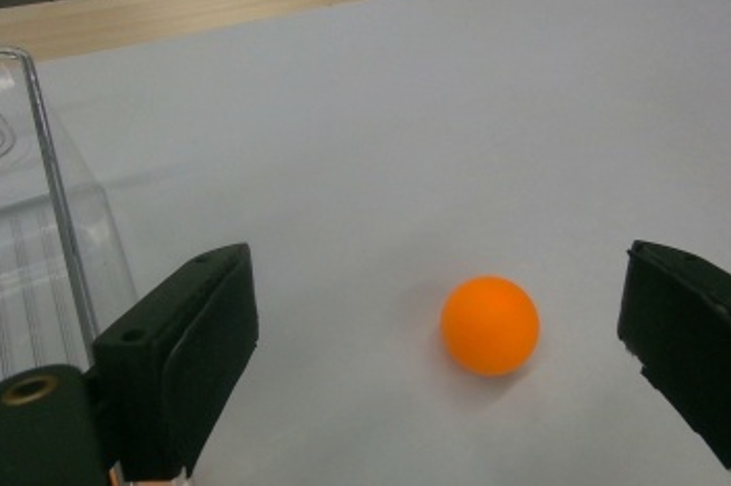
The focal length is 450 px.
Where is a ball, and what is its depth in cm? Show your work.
Position in the image: (489, 325)
Endpoints: (489, 276), (489, 377)
Apparent size = 377 - 276 = 101 px
Actual size ≈ 4.0 cm
Depth = focal length * actual size / apparent size = 450 * 4.0 / 101 = 17.8 cm
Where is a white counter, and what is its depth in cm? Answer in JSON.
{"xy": [533, 114], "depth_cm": 29.8}
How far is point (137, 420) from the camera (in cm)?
6.4
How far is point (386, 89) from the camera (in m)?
0.291
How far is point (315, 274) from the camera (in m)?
0.212
